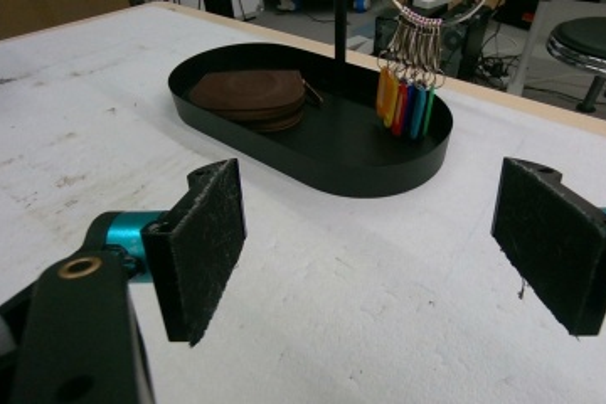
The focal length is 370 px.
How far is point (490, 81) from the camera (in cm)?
182.9
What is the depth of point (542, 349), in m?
0.194
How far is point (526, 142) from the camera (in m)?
0.336
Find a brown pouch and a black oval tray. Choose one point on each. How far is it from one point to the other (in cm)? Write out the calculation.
Brown pouch: at (255, 96), depth ≈ 33.8 cm
Black oval tray: at (339, 152), depth ≈ 32.0 cm
Gap across the image ≈ 9.5 cm
Depth gap = 33.8 - 32.0 = 1.8 cm
Distance = √(gap across the image² + depth gap²) = √(9.5² + 1.8²) = 9.7 cm
